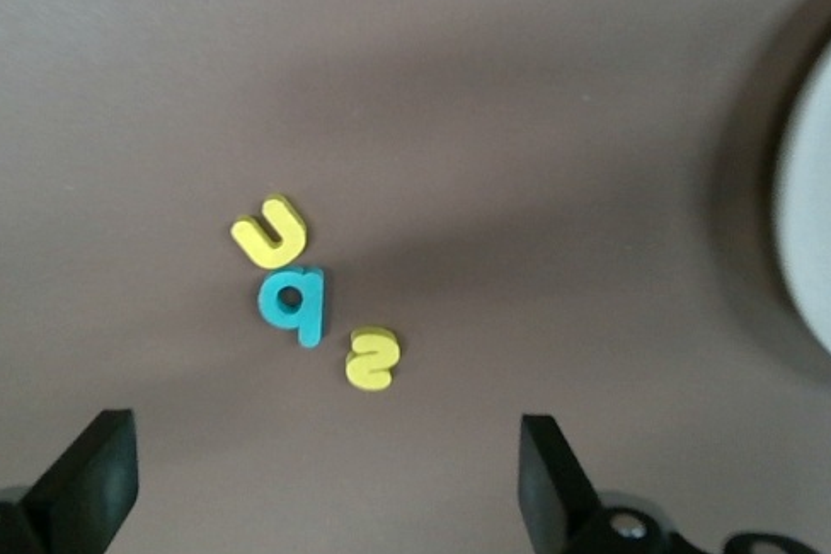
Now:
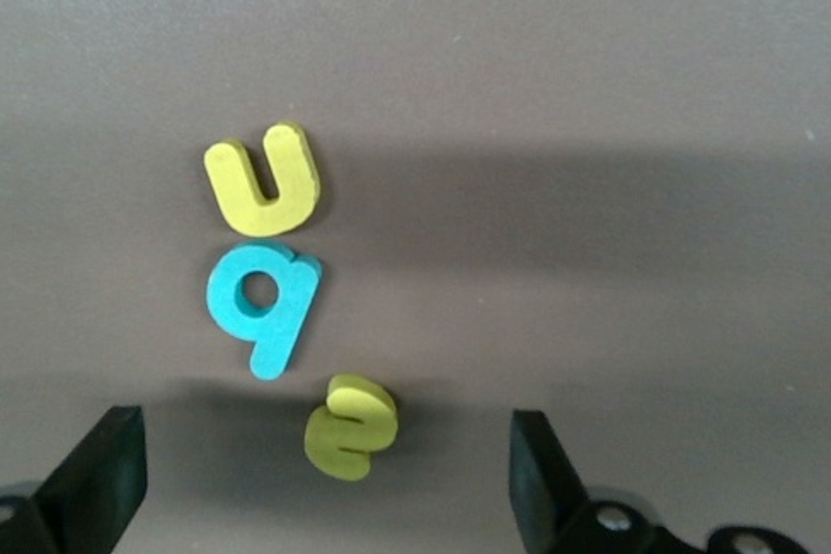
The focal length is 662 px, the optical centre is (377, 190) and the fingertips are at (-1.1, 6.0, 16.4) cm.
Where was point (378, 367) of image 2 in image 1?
[379, 317]
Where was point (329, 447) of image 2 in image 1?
[362, 372]
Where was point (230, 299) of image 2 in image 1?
[275, 308]
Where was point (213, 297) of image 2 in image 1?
[264, 310]
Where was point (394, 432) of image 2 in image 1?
[399, 352]
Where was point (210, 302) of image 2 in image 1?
[263, 314]
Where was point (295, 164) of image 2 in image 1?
[286, 218]
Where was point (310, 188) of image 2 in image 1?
[300, 229]
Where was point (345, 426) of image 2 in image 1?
[368, 357]
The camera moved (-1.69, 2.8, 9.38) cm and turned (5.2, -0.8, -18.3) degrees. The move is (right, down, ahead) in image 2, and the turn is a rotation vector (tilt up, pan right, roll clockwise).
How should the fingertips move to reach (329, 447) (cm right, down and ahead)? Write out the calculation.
In image 1: (362, 372)
Lens distortion: small
With the camera's turn undone = (362, 372) rotated by (-5.2, 0.8, 18.3) degrees = (303, 424)
Disparity in x = 303 − 329 = -26 px
Pixels from centre = 303 − 377 = -74 px
Depth = (focal length × move right − pixels from centre × move ahead) / disparity = (662 × (-1.69) − (-74) × 9.38) / (-26) = (-1118.78 − (-694.12)) / (-26) = -424.66 / (-26) = 16.3 cm
Right of the camera = (x − centre x) × depth / focal length = (329 − 377) × 16.3 / 662 = -1.2 cm
Down from the camera = (y − centre y) × depth / focal length = (447 − 190) × 16.3 / 662 = 6.3 cm
From the fingertips = (right, down, depth) − fingertips = (-1.2, 6.3, 16.3) − (-1.1, 6.0, 16.4) = (-0.1, 0.3, -0.1) cm
Is that point where the fingertips would close? yes
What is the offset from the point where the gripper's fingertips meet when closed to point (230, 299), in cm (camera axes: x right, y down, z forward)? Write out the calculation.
In image 1: (275, 308)
Lens distortion: small
With the camera's turn undone = (275, 308) rotated by (-5.2, 0.8, 18.3) degrees = (241, 332)
Disparity in y = 332 − 299 = 33 px
Pixels from centre = 332 − 190 = 142 px
Depth = (focal length × move down − pixels from centre × move ahead) / disparity = (662 × 2.8 − 142 × 9.38) / 33 = (1853.6 − 1331.96) / 33 = 521.64 / 33 = 15.8 cm
Right of the camera = (x − centre x) × depth / focal length = (230 − 377) × 15.8 / 662 = -3.5 cm
Down from the camera = (y − centre y) × depth / focal length = (299 − 190) × 15.8 / 662 = 2.6 cm
From the fingertips = (right, down, depth) − fingertips = (-3.5, 2.6, 15.8) − (-1.1, 6.0, 16.4) = (-2.4, -3.4, -0.6) cm
Is that point where the fingertips would close? no
